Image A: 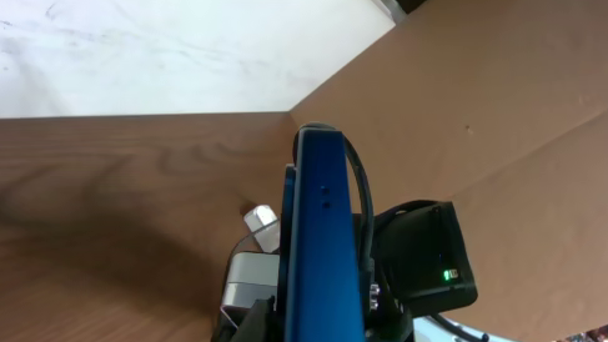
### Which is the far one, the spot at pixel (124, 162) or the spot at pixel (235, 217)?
It's the spot at pixel (235, 217).

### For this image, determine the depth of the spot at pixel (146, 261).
Depth: 494 millimeters.

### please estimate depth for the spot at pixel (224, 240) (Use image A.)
The depth is 632 millimeters.

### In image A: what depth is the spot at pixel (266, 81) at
It's about 819 millimeters away.

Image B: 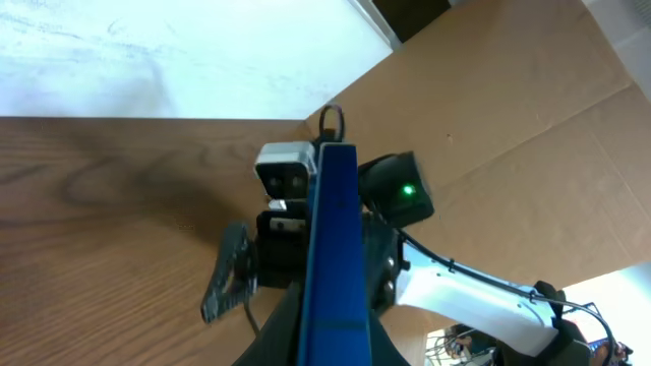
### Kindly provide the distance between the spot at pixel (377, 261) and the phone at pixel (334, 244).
That's roughly 180 millimeters.

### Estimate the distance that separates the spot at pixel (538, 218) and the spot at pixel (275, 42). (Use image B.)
Just about 807 millimeters.

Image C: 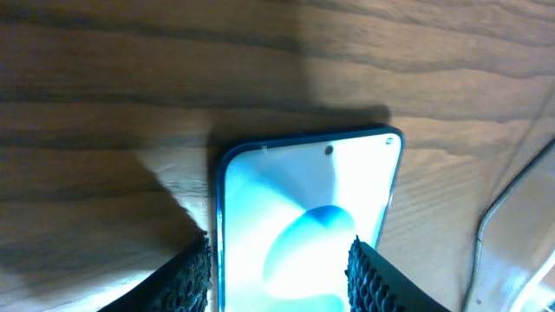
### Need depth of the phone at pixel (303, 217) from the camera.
The depth is 100 millimeters.

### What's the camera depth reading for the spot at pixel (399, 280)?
66 millimeters from the camera.

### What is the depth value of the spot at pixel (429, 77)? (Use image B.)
I'd estimate 927 millimeters.

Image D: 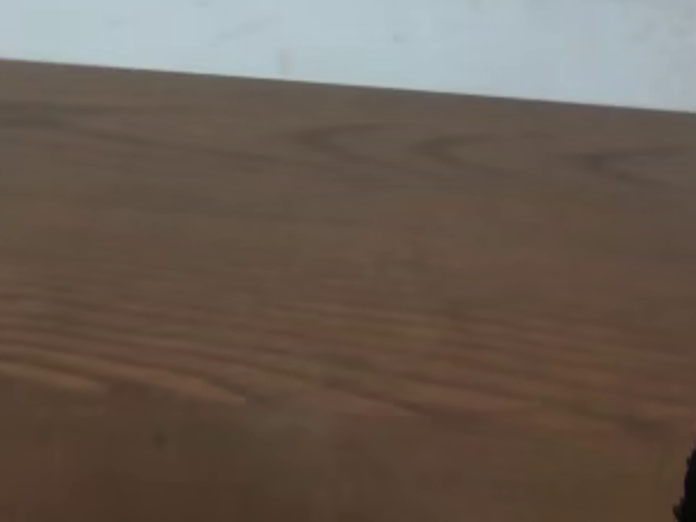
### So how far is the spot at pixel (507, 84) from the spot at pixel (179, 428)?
Straight line: 418 millimeters.

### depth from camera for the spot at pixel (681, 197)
Looks like 492 millimeters.

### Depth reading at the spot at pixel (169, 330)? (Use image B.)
Around 401 millimeters.

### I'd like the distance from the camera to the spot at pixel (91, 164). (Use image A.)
Roughly 509 millimeters.

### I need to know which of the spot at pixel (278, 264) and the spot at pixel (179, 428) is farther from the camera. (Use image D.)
The spot at pixel (278, 264) lies farther out.

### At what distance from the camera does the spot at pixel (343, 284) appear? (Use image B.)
Around 70 millimeters.

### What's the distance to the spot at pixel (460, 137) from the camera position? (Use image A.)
932 millimeters.

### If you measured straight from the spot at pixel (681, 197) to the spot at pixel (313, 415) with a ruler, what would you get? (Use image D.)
Best guess: 305 millimeters.

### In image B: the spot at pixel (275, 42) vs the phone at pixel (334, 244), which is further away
The spot at pixel (275, 42).

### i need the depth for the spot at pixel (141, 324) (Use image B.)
About 379 millimeters from the camera.

